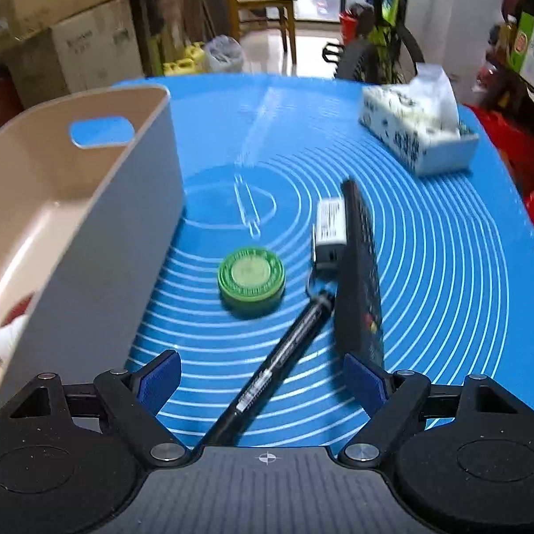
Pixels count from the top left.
Q1. If your eyes travel up the frame, which of the tissue pack or the black remote is the final one they meet?
(A) the tissue pack
(B) the black remote
A1. (A) the tissue pack

Q2. Could a hand that only just wraps around the small white box at (331, 230) manage to wrap around the tissue pack?
(A) no
(B) yes
A2. (A) no

Q3. Going by the picture, should the tissue pack be shifted right or left to make it more off-centre?
(A) left
(B) right
A3. (B) right

